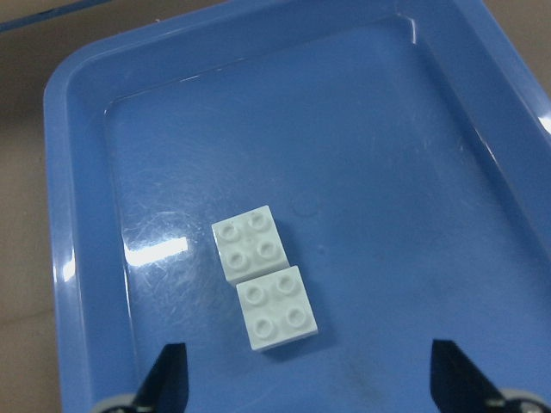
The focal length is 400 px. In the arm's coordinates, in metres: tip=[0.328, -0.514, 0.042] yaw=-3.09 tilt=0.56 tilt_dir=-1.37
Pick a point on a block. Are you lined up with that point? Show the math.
Block: pixel (276, 309)
Spot straight below the gripper: (310, 358)
Gap right in the image ≈ -0.014 m
Gap up in the image ≈ 0.021 m
Image right, in the arm's axes = (cos(yaw), sin(yaw)) = (cos(-3.09), sin(-3.09)) = (-0.999, -0.052)
Image up, in the arm's axes = (-sin(yaw), cos(yaw)) = (0.052, -0.999)
Move = gap right * image right + gap up * image up = -0.014 * (-0.999, -0.052) + 0.021 * (0.052, -0.999) = (0.015, -0.020) m
New position = tip + move = (0.328, -0.514) + (0.015, -0.020) = (0.343, -0.534) m
Distance to move = sqrt(0.015^2 + (-0.020)^2) = 0.025 m
Lined up (within 0.02 m)? 0.025 >= 0.02, so no
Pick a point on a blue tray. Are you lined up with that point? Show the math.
Blue tray: pixel (387, 122)
Spot straight below the gripper: (310, 358)
Gap right in the image ≈ 0.054 m
Gap up in the image ≈ 0.131 m
Image right, in the arm's axes = (cos(yaw), sin(yaw)) = (cos(-3.09), sin(-3.09)) = (-0.999, -0.052)
Image up, in the arm's axes = (-sin(yaw), cos(yaw)) = (0.052, -0.999)
Move = gap right * image right + gap up * image up = 0.054 * (-0.999, -0.052) + 0.131 * (0.052, -0.999) = (-0.047, -0.134) m
New position = tip + move = (0.328, -0.514) + (-0.047, -0.134) = (0.281, -0.648) m
Distance to move = sqrt((-0.047)^2 + (-0.134)^2) = 0.142 m
Lined up (within 0.02 m)? 0.142 >= 0.02, so no
